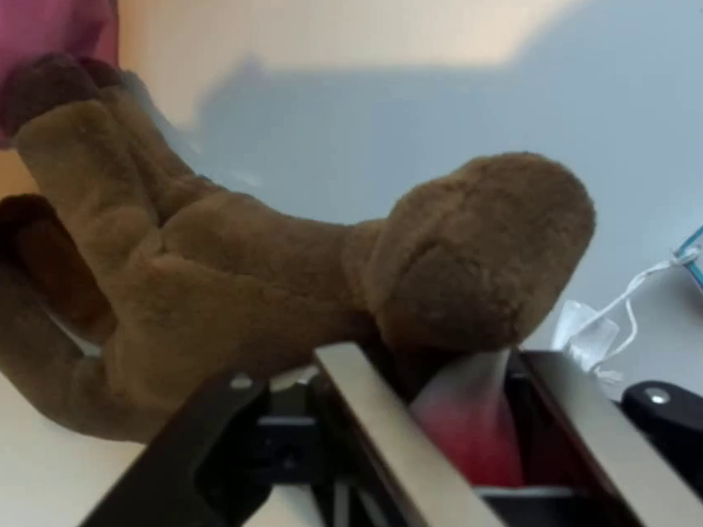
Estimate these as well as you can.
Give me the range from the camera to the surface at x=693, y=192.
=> 19.9 centimetres
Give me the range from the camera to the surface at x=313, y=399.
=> 12.4 centimetres
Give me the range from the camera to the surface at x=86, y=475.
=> 27.7 centimetres
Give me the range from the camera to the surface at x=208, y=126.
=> 22.4 centimetres
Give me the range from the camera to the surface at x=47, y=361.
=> 19.7 centimetres
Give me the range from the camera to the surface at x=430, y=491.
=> 8.5 centimetres
